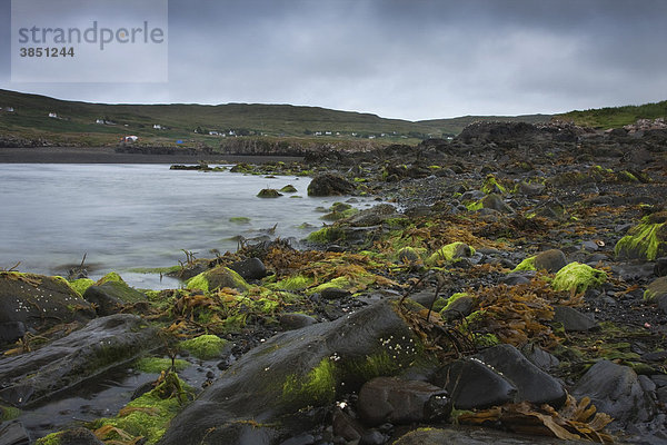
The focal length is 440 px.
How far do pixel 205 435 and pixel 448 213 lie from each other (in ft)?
28.0

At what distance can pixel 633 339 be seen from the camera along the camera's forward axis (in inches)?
128

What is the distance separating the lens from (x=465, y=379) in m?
2.40

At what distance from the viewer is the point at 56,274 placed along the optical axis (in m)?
7.17

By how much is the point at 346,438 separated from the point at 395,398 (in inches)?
12.5

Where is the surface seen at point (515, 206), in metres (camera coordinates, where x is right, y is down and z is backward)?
(4.64, -0.41, -11.20)

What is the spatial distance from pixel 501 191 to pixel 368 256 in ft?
27.5

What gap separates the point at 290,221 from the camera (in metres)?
12.3

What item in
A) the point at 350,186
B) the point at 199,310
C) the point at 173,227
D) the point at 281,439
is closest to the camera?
the point at 281,439

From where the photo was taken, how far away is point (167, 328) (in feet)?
13.4

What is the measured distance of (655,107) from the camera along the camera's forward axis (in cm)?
4188

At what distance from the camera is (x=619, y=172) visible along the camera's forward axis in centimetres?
1443

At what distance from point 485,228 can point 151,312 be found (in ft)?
20.0

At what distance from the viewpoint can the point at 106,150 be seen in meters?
60.4

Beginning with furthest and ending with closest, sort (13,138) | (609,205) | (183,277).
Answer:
(13,138), (609,205), (183,277)

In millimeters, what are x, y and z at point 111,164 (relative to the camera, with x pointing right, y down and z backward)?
(-22981, -6048, -45406)

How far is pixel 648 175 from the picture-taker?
50.5ft

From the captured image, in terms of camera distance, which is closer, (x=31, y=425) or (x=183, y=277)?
(x=31, y=425)

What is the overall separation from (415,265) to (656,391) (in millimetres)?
3591

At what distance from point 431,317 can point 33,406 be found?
2.66 m

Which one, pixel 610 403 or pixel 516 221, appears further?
pixel 516 221

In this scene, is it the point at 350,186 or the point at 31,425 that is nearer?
the point at 31,425

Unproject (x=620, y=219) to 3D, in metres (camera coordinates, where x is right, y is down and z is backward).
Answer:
(5.54, -0.05, -8.45)
